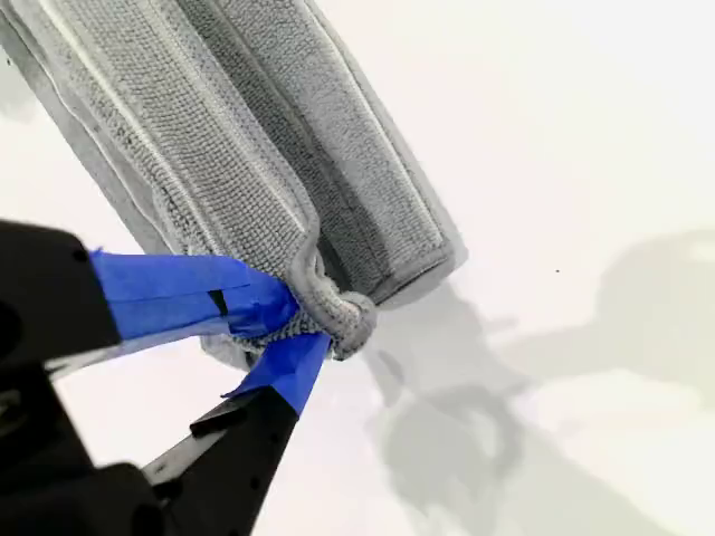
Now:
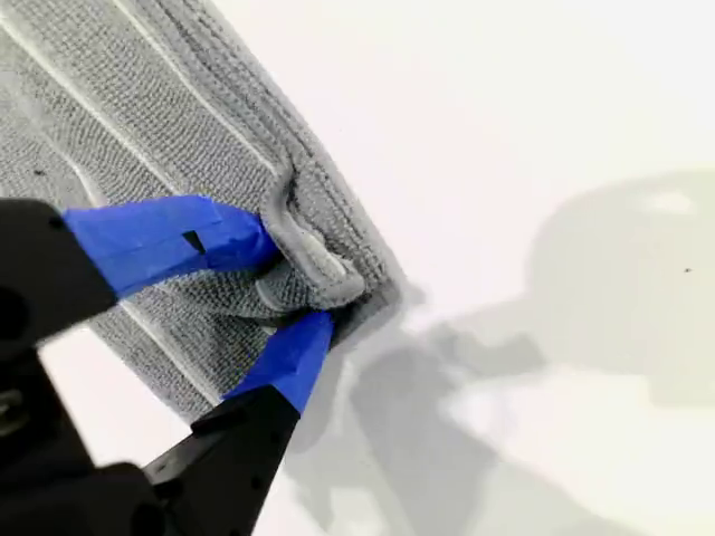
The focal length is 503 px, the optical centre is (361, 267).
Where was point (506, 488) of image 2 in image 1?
[444, 426]
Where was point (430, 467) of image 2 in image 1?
[390, 411]
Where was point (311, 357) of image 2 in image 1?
on the gripper
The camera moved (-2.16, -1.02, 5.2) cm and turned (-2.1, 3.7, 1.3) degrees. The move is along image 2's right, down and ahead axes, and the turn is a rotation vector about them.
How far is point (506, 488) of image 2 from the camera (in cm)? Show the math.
Match in image 1: (444, 426)
Lens distortion: small
With the camera's turn undone = (444, 426) rotated by (2.1, -3.7, -1.3) degrees = (414, 403)
Shift in x = 414 − 506 = -92 px
Pixels from centre = 414 − 361 = 53 px
Depth = (focal length × move right − pixels from centre × move ahead) / shift = (503 × (-2.16) − 53 × 5.2) / (-92) = (-1086.48 − 275.6) / (-92) = -1362.08 / (-92) = 14.8 cm
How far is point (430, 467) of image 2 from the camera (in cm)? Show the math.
Match in image 1: (390, 411)
Lens distortion: small
With the camera's turn undone = (390, 411) rotated by (2.1, -3.7, -1.3) degrees = (360, 391)
Shift in y = 391 − 467 = -76 px
Pixels from centre = 391 − 267 = 124 px
Depth = (focal length × move down − pixels from centre × move ahead) / shift = (503 × (-1.02) − 124 × 5.2) / (-76) = (-513.06 − 644.8) / (-76) = -1157.86 / (-76) = 15.2 cm
